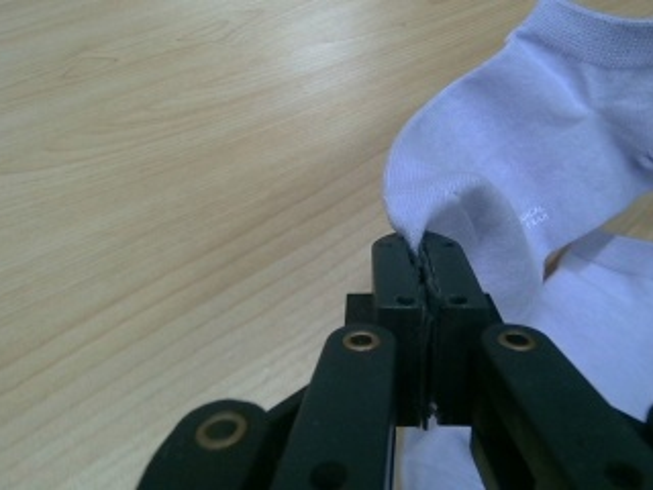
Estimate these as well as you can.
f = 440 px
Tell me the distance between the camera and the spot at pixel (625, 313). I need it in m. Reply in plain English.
Relative to the camera, the spot at pixel (625, 313) sits at a depth of 0.185 m.
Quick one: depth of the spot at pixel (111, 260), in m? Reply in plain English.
The spot at pixel (111, 260) has a depth from the camera of 0.207 m.
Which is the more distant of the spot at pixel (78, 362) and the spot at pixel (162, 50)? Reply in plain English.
In this photo, of the spot at pixel (78, 362) and the spot at pixel (162, 50), the more distant one is the spot at pixel (162, 50).
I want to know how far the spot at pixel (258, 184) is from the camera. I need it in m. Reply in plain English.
The spot at pixel (258, 184) is at a depth of 0.229 m.
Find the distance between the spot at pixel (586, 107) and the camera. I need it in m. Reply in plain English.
The z-distance from the camera to the spot at pixel (586, 107) is 0.157 m.
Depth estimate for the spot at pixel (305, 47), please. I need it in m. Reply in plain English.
The spot at pixel (305, 47) has a depth from the camera of 0.286 m.
